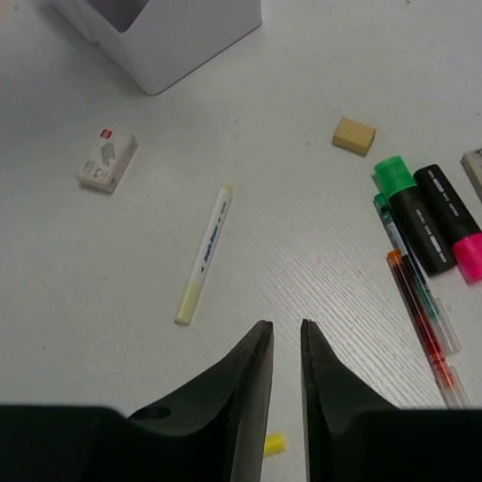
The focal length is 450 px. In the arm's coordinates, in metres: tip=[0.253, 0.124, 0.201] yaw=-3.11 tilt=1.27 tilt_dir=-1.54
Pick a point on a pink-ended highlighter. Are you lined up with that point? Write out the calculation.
Pink-ended highlighter: at (476, 256)
Spot straight below the gripper: (299, 403)
Gap right in the picture ≈ 0.135 m
Gap up in the picture ≈ 0.108 m
Picture right, in the arm's axes = (cos(yaw), sin(yaw)) = (cos(-3.11), sin(-3.11)) = (-1.000, -0.032)
Picture up, in the arm's axes = (-sin(yaw), cos(yaw)) = (0.032, -1.000)
Move = gap right × picture right + gap up × picture up = 0.135 × (-1.000, -0.032) + 0.108 × (0.032, -1.000) = (-0.132, -0.112) m
Goal = tip + move = (0.253, 0.124) + (-0.132, -0.112) = (0.121, 0.012) m
Distance to move = √((-0.132)² + (-0.112)²) = 0.173 m
Lined up (within 0.02 m)? 0.173 ≥ 0.02, so no
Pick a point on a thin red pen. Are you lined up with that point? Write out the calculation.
Thin red pen: at (420, 326)
Spot straight below the gripper: (299, 403)
Gap right in the picture ≈ 0.091 m
Gap up in the picture ≈ 0.056 m
Picture right, in the arm's axes = (cos(yaw), sin(yaw)) = (cos(-3.11), sin(-3.11)) = (-1.000, -0.032)
Picture up, in the arm's axes = (-sin(yaw), cos(yaw)) = (0.032, -1.000)
Move = gap right × picture right + gap up × picture up = 0.091 × (-1.000, -0.032) + 0.056 × (0.032, -1.000) = (-0.089, -0.059) m
Goal = tip + move = (0.253, 0.124) + (-0.089, -0.059) = (0.164, 0.065) m
Distance to move = √((-0.089)² + (-0.059)²) = 0.107 m
Lined up (within 0.02 m)? 0.107 ≥ 0.02, so no
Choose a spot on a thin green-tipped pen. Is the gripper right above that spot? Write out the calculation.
Thin green-tipped pen: at (433, 308)
Spot straight below the gripper: (299, 403)
Gap right in the picture ≈ 0.101 m
Gap up in the picture ≈ 0.069 m
Picture right, in the arm's axes = (cos(yaw), sin(yaw)) = (cos(-3.11), sin(-3.11)) = (-1.000, -0.032)
Picture up, in the arm's axes = (-sin(yaw), cos(yaw)) = (0.032, -1.000)
Move = gap right × picture right + gap up × picture up = 0.101 × (-1.000, -0.032) + 0.069 × (0.032, -1.000) = (-0.099, -0.072) m
Goal = tip + move = (0.253, 0.124) + (-0.099, -0.072) = (0.154, 0.052) m
Distance to move = √((-0.099)² + (-0.072)²) = 0.122 m
Lined up (within 0.02 m)? 0.122 ≥ 0.02, so no
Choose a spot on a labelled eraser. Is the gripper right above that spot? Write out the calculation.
Labelled eraser: at (108, 162)
Spot straight below the gripper: (299, 403)
Gap right in the picture ≈ -0.164 m
Gap up in the picture ≈ 0.196 m
Picture right, in the arm's axes = (cos(yaw), sin(yaw)) = (cos(-3.11), sin(-3.11)) = (-1.000, -0.032)
Picture up, in the arm's axes = (-sin(yaw), cos(yaw)) = (0.032, -1.000)
Move = gap right × picture right + gap up × picture up = -0.164 × (-1.000, -0.032) + 0.196 × (0.032, -1.000) = (0.170, -0.191) m
Goal = tip + move = (0.253, 0.124) + (0.170, -0.191) = (0.423, -0.067) m
Distance to move = √(0.170² + (-0.191)²) = 0.256 m
Lined up (within 0.02 m)? 0.256 ≥ 0.02, so no
